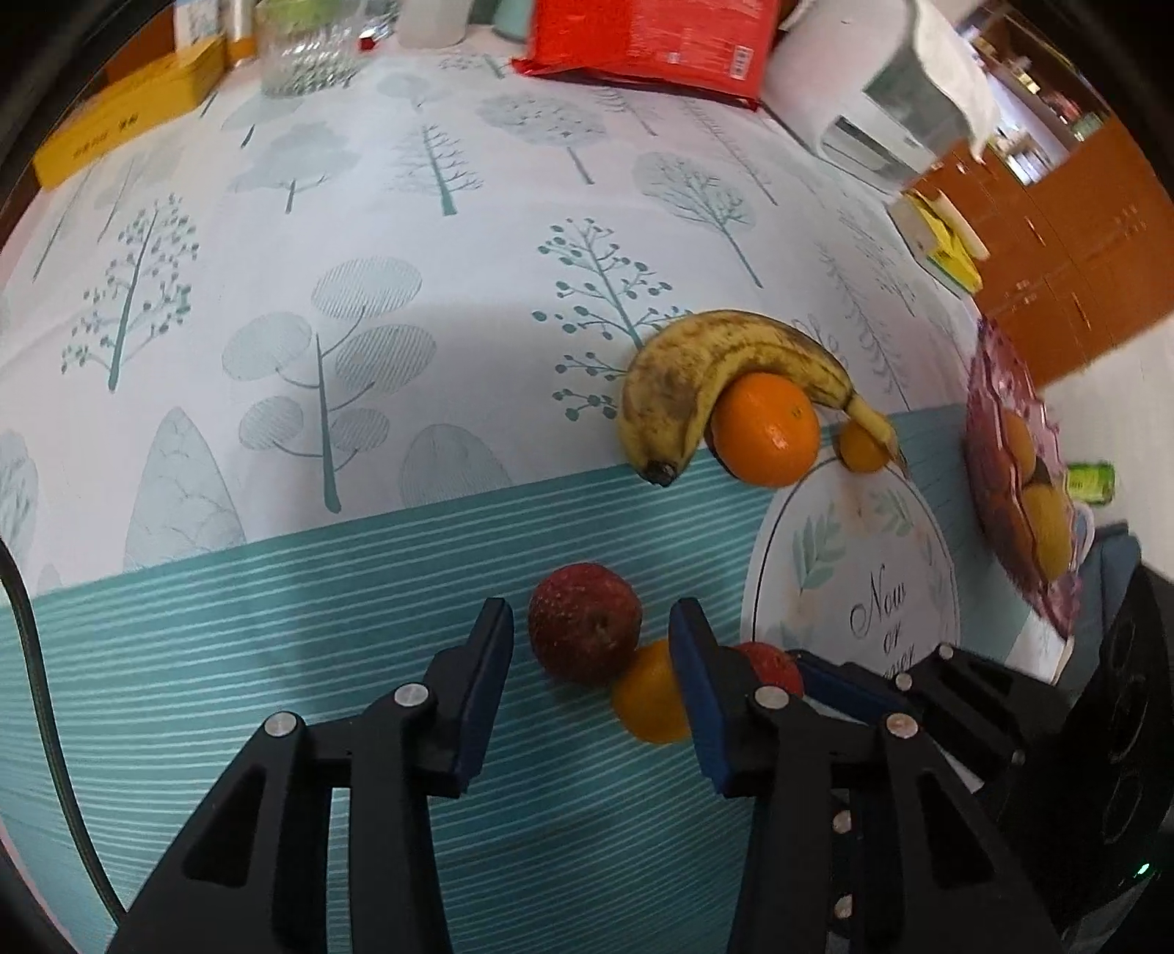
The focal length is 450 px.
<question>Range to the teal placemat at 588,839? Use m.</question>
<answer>~0.119 meters.</answer>
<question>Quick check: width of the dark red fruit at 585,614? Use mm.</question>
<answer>~31 millimeters.</answer>
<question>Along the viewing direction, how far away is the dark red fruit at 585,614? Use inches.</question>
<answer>~4.5 inches.</answer>
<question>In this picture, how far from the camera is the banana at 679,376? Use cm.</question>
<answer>~13.7 centimeters.</answer>
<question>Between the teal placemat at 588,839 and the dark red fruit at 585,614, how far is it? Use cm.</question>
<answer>~8.3 centimeters.</answer>
